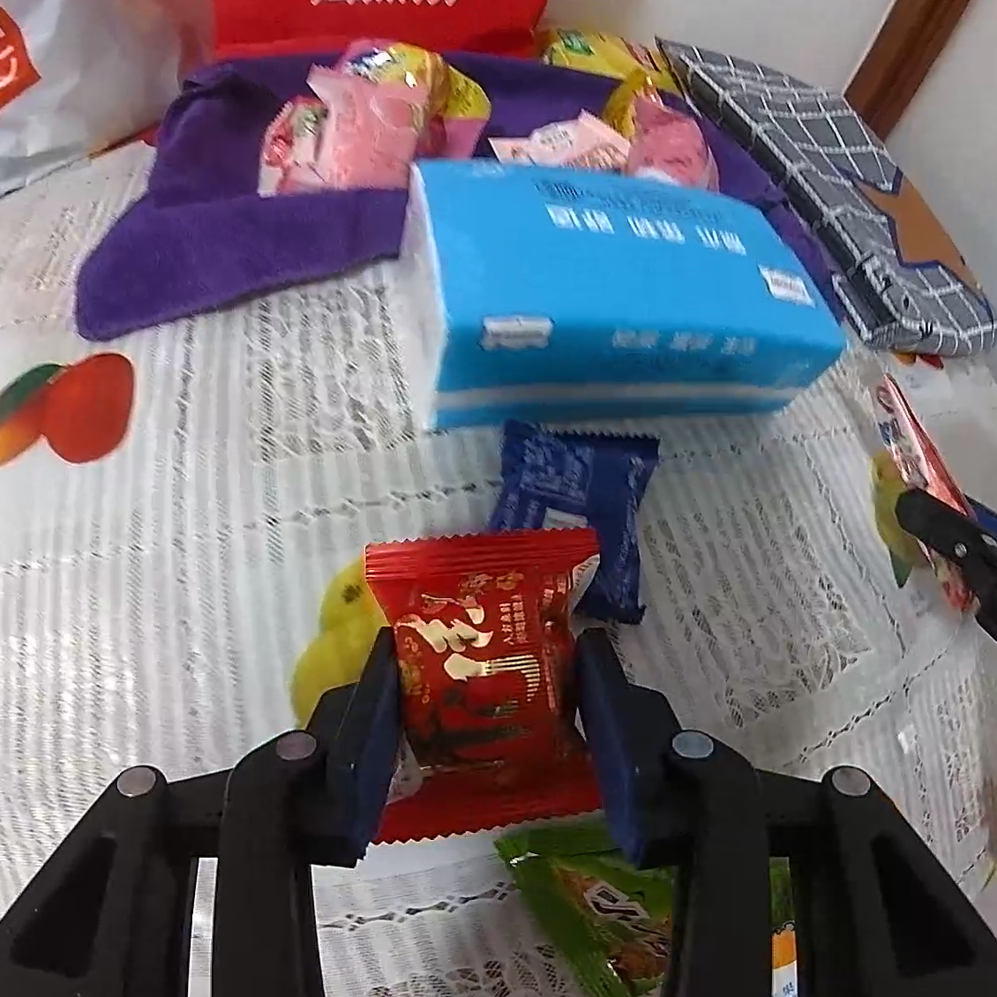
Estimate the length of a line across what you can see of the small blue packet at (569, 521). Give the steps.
Actual span ≈ 4.3 cm
Opposite edges: (493, 512), (636, 529)
Apparent span = sqrt((636 - 493)^2 + (529 - 512)^2) = 144 px
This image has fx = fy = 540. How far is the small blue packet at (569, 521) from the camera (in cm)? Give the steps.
Distance = focal length * actual span / apparent span = 540 * 4.3 / 144 = 16.1 cm
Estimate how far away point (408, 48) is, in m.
0.194
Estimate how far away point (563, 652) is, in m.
0.108
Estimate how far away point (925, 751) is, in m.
0.157
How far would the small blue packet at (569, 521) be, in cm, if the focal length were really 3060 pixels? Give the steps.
Distance = focal length * actual span / apparent span = 3060 * 4.3 / 144 = 91.4 cm
